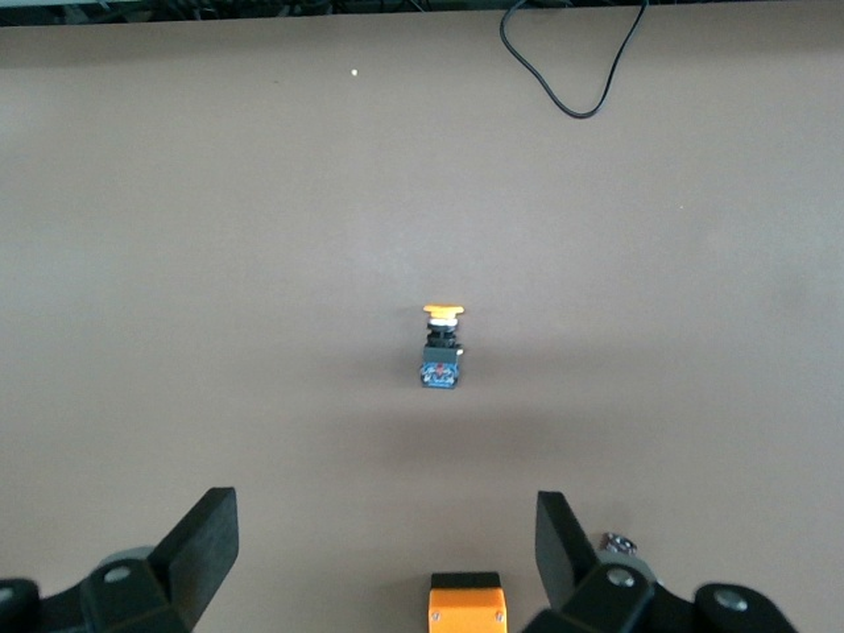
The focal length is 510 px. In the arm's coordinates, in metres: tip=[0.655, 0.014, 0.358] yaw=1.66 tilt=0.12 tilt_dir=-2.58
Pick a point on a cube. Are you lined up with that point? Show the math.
Cube: pixel (468, 603)
Where the gripper would land: (430, 376)
Error right in the picture ~ 0.033 m
Error up in the picture ~ -0.212 m
Picture right, in the arm's axes = (cos(yaw), sin(yaw)) = (cos(1.66), sin(1.66)) = (-0.089, 0.996)
Picture up, in the arm's axes = (-sin(yaw), cos(yaw)) = (-0.996, -0.089)
Move = error right * picture right + error up * picture up = 0.033 * (-0.089, 0.996) + (-0.212) * (-0.996, -0.089) = (0.208, 0.052) m
Goal = tip + move = (0.655, 0.014) + (0.208, 0.052) = (0.863, 0.066) m
Distance to move = sqrt(0.208**2 + 0.052**2) = 0.214 m
Lined up (within 0.02 m)? 0.214 >= 0.02, so no
